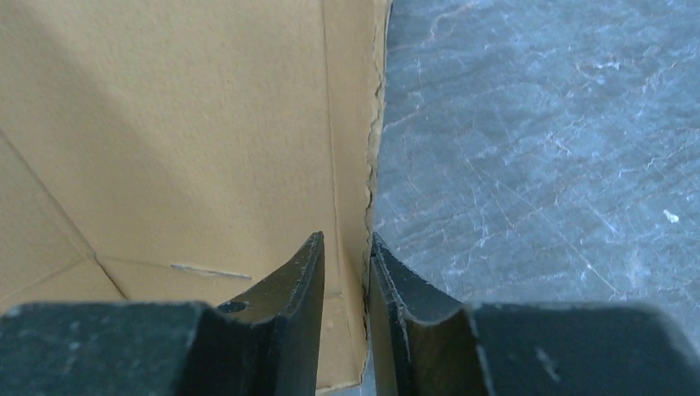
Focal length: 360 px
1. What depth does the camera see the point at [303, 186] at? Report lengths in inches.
About 7.5 inches from the camera.
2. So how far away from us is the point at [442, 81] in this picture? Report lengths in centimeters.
Its depth is about 31.4 centimeters.
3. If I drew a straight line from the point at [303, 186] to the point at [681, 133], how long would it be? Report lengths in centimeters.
Around 29.0 centimeters.
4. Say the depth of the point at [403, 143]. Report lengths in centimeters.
I'd estimate 28.3 centimeters.
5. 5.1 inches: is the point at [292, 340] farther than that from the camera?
No
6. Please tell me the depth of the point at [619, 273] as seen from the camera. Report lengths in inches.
The depth is 8.6 inches.
